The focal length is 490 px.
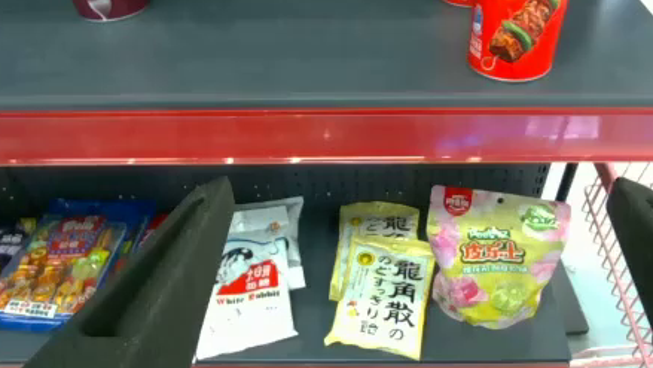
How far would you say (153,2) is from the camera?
0.53 m

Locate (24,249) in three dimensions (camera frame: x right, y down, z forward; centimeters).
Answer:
(-47.5, 10.6, 81.9)

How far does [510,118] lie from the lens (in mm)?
341

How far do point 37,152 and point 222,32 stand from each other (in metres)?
0.18

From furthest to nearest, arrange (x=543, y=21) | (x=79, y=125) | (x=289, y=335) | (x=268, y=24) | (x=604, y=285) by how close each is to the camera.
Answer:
(x=604, y=285) > (x=289, y=335) > (x=268, y=24) > (x=79, y=125) > (x=543, y=21)

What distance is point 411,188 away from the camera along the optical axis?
82.3 centimetres

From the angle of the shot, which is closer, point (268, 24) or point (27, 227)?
point (268, 24)

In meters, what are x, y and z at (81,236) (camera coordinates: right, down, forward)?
(-0.391, 0.086, 0.824)

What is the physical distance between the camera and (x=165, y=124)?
375 millimetres

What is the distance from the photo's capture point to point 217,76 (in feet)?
1.30

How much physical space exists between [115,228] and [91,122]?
1.626 feet

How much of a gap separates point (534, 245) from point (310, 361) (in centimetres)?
33.7

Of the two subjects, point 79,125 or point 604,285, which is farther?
point 604,285

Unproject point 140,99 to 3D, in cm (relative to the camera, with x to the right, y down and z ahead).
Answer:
(-13.5, -6.2, 37.9)

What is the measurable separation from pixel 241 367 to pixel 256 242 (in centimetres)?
18.4

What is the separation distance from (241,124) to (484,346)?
47.9cm

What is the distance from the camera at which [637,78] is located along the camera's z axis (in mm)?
347

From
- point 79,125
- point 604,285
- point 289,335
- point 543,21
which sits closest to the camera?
point 543,21

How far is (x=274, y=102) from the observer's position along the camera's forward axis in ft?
1.19

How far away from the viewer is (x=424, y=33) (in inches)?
16.82

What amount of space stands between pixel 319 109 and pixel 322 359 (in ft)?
1.38

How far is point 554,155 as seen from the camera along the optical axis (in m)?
0.35

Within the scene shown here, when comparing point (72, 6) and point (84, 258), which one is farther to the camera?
point (84, 258)
